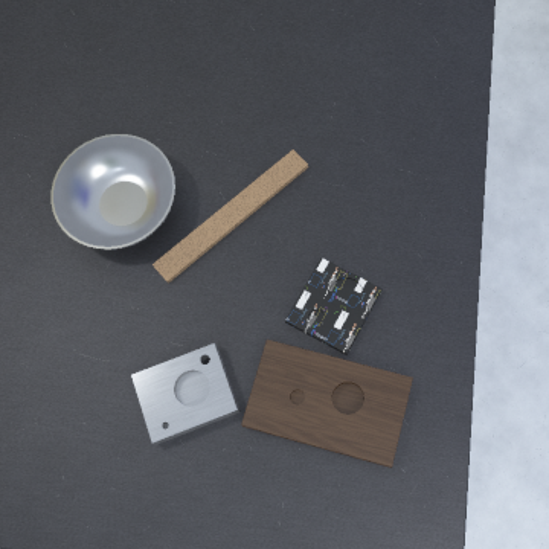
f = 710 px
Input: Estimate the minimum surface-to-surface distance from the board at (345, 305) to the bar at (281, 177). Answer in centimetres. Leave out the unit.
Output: 11
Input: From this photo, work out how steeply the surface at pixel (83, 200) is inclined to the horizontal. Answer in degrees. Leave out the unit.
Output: 37
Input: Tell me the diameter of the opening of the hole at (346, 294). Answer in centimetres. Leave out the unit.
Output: 4
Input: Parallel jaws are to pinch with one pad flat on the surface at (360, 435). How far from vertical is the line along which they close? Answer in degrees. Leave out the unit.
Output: 0
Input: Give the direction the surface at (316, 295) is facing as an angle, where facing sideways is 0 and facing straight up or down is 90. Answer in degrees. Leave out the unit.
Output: 90
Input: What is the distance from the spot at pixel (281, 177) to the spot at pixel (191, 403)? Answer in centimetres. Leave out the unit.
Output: 32
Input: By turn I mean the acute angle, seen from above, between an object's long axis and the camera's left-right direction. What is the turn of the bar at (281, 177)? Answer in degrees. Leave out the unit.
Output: 41
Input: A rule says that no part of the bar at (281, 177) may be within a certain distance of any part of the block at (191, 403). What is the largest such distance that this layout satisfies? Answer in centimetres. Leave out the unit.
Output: 10
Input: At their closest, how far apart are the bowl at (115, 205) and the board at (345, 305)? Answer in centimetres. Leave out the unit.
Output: 19
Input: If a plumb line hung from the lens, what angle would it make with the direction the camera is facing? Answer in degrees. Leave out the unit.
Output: 18
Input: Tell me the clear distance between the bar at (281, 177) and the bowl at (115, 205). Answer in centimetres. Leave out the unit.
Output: 3
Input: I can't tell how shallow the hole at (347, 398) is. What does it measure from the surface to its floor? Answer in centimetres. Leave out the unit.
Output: 1
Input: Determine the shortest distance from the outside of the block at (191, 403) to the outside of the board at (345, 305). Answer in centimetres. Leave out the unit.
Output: 9
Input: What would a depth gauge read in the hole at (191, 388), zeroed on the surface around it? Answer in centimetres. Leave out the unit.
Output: 1
